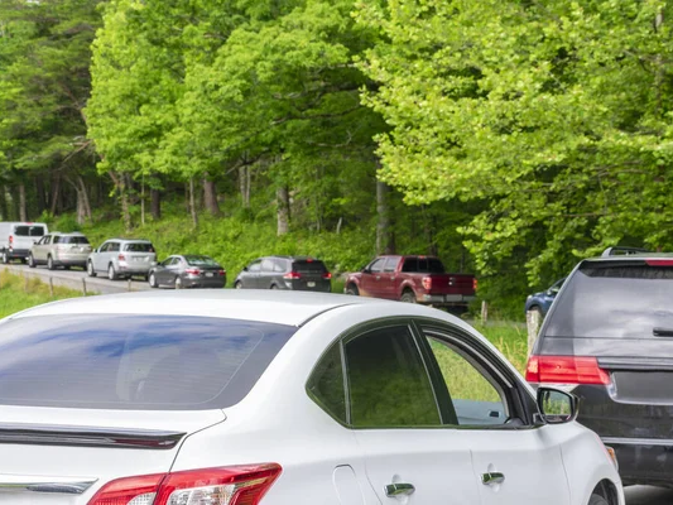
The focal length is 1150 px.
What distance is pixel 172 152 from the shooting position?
1545 inches

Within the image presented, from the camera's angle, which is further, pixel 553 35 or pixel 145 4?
pixel 145 4

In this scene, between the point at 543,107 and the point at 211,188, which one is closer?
the point at 543,107

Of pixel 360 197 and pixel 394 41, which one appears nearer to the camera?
pixel 394 41

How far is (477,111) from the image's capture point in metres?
19.0

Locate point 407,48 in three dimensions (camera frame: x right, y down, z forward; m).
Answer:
(1.39, -4.02, 22.61)

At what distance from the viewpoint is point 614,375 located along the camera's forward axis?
25.1 ft

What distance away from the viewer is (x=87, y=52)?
2670 inches

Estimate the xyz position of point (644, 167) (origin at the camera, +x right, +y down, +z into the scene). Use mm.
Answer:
(5375, -1487, 20003)

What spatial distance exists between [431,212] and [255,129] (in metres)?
7.97

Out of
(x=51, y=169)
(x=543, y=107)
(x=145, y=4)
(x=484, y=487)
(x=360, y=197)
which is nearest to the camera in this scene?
(x=484, y=487)

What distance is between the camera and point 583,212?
20745mm

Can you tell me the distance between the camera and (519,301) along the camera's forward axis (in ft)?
118

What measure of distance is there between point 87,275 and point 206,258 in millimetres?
10956

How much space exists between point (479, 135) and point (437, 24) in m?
2.51

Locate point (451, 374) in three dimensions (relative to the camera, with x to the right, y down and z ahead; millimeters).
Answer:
(521, 553, 5207)

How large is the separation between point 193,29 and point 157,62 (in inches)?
125

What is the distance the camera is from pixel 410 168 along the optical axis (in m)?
20.2

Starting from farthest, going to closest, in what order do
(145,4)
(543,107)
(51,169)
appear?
(51,169), (145,4), (543,107)

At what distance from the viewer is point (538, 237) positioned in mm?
35855

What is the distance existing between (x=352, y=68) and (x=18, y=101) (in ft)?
126

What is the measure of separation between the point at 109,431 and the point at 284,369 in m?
0.68

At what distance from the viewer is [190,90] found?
1524 inches
